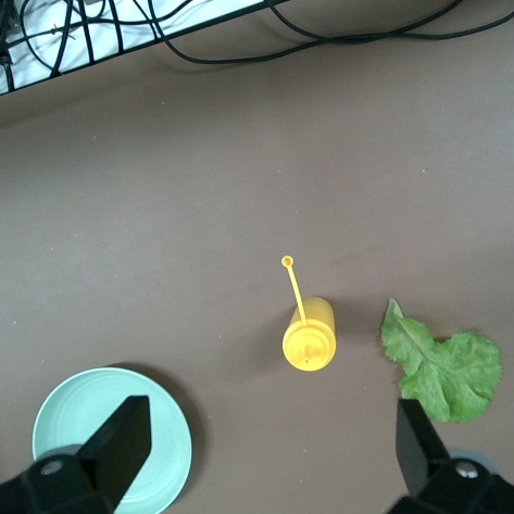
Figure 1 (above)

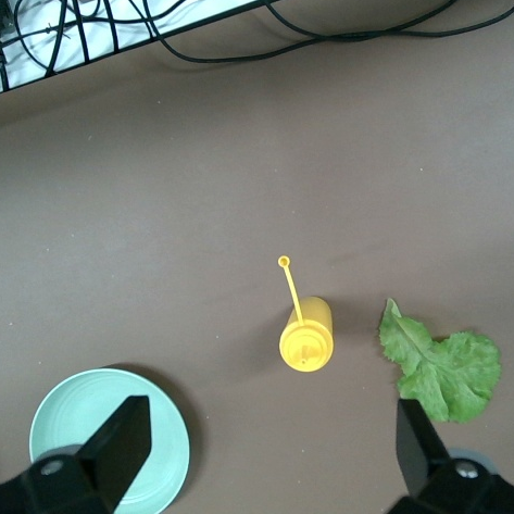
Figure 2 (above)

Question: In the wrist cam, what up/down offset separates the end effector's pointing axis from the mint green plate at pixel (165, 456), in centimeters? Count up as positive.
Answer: -23.2

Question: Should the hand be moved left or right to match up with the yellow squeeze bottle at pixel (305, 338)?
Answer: right

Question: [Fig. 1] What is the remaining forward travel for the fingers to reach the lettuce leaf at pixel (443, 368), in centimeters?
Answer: 31.8

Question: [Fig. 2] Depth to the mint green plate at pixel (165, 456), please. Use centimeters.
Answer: 52.3

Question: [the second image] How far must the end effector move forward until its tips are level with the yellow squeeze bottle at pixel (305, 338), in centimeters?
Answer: 19.2

